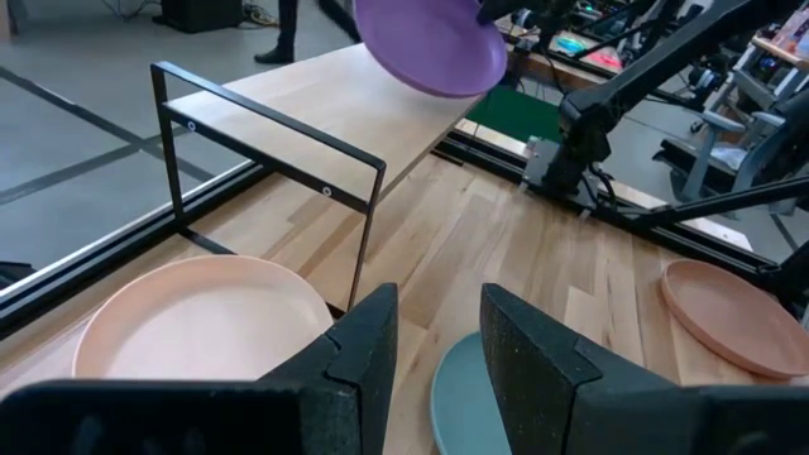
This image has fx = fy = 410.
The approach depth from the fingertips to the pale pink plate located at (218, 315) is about 21.8 centimetres.
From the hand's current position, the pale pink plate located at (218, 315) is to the left.
